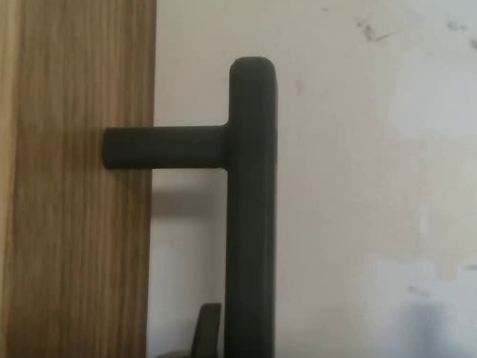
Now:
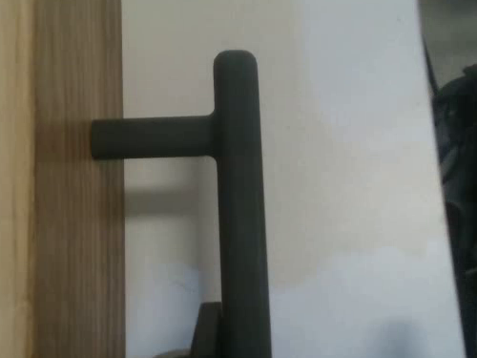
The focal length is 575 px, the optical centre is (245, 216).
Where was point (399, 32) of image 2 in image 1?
out of view
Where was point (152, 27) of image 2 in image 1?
out of view
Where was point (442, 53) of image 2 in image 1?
out of view
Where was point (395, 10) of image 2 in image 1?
out of view
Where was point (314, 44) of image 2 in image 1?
out of view
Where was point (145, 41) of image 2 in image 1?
out of view
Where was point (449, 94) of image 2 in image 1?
out of view
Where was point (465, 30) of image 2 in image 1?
out of view
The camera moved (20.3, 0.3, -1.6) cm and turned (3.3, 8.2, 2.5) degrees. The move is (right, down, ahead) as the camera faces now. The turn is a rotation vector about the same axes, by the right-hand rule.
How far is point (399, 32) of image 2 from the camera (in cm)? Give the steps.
Same point in image 1: out of view, so can't triangulate
Depth ≈ 26.6 cm
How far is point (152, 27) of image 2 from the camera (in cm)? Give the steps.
Same point in image 1: out of view, so can't triangulate
Depth ≈ 26.6 cm
